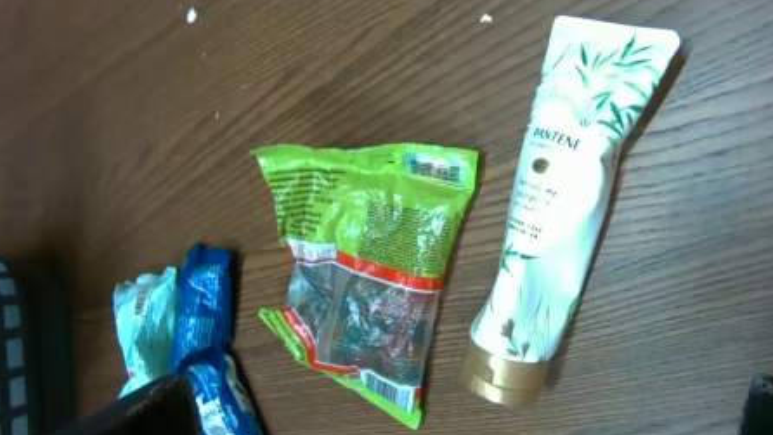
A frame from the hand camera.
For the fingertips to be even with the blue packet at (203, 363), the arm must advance 27.2cm.
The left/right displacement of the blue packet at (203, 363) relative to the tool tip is 20.8cm left.
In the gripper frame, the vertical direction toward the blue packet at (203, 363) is down.
